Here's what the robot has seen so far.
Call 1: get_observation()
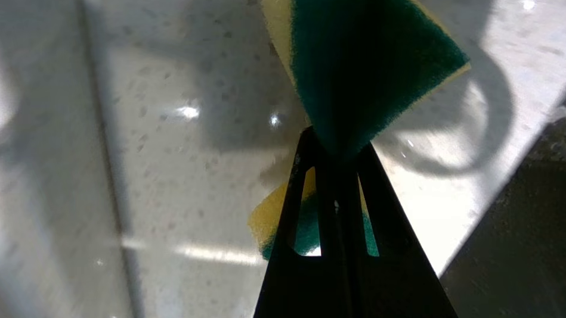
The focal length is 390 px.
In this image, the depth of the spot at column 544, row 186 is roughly 41.0cm.
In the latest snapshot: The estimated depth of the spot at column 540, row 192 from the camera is 40.3cm.
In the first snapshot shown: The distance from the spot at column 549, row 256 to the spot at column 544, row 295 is 4.8cm.
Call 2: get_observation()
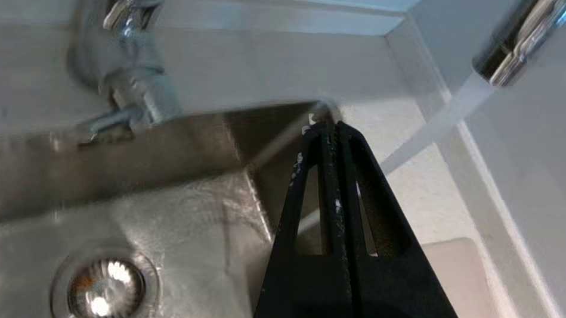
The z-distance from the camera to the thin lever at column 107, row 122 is 26.2cm.
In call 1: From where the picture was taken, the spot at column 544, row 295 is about 30.8cm away.
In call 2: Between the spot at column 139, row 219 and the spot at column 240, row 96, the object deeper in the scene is the spot at column 139, row 219.
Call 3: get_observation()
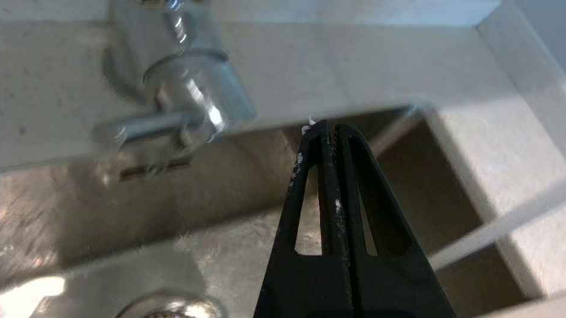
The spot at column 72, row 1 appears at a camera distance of 23.4cm.
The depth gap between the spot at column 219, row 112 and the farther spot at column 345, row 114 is 14.7cm.
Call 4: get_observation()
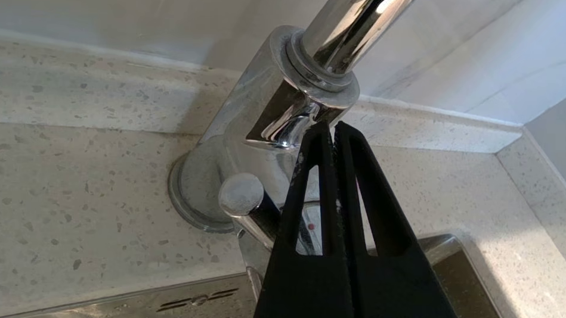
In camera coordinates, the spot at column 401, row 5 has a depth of 11.8cm.
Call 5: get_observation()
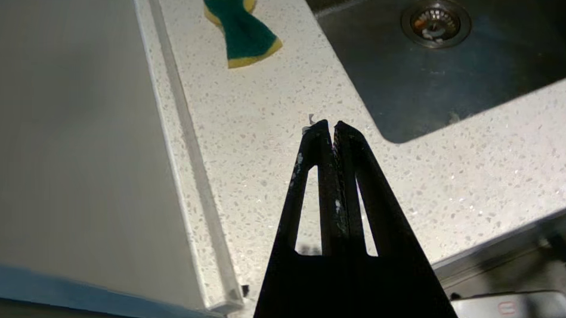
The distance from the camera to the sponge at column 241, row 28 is 35.7cm.
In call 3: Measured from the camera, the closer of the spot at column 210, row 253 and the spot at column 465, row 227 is the spot at column 465, row 227.
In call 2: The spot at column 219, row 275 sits 53.0cm from the camera.
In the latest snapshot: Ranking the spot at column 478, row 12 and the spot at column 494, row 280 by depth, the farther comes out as the spot at column 494, row 280.
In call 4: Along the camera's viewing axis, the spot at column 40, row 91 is 17.8cm out.
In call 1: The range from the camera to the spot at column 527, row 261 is 33.4cm.
